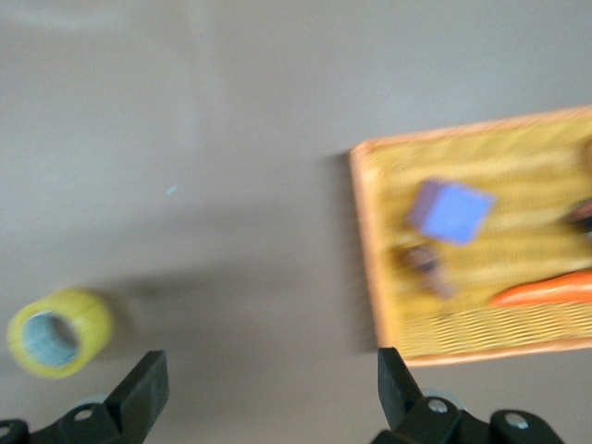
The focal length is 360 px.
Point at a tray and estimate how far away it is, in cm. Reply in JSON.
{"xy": [434, 305], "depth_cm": 49.2}
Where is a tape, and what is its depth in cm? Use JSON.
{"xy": [60, 333], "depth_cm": 51.8}
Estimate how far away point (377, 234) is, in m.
0.459
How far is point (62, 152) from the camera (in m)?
0.483
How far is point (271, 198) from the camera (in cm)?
48.4
